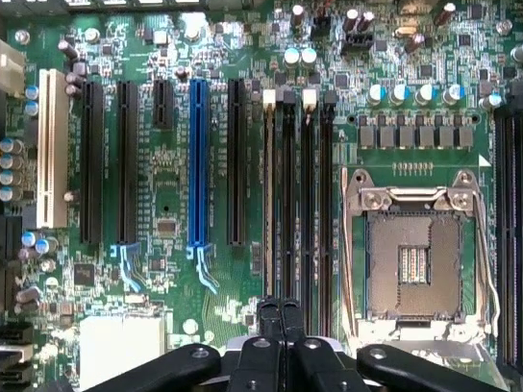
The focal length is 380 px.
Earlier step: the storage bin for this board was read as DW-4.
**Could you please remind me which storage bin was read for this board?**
The storage bin for this board was read as DW-4.

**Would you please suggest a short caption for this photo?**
Gripper over a green motherboard

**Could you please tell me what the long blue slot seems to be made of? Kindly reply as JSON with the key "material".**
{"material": "plastic"}

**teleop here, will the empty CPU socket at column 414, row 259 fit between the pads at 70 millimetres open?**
yes

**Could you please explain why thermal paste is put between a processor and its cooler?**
It fills tiny air gaps so that heat passes more easily from the processor to the cooler.

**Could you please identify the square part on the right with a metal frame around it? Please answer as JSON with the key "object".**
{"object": "CPU socket"}

